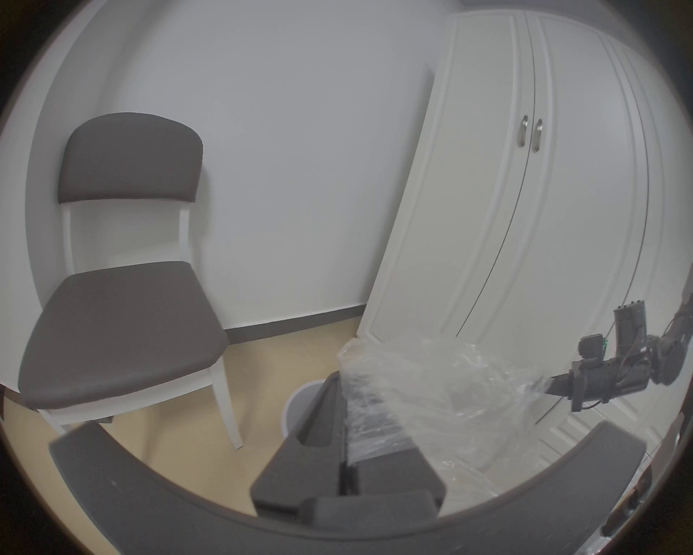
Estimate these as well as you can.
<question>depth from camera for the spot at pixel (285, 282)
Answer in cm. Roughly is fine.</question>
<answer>Around 79 centimetres</answer>
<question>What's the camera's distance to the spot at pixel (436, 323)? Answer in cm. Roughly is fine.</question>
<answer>Around 60 centimetres</answer>
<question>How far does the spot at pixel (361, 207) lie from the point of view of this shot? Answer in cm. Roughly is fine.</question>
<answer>Around 85 centimetres</answer>
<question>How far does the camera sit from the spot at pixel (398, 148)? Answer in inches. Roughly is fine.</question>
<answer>Around 32 inches</answer>
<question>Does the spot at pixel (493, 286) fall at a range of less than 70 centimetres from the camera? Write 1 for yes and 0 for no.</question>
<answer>1</answer>
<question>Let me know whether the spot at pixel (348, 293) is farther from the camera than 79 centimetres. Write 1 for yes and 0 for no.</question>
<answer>1</answer>
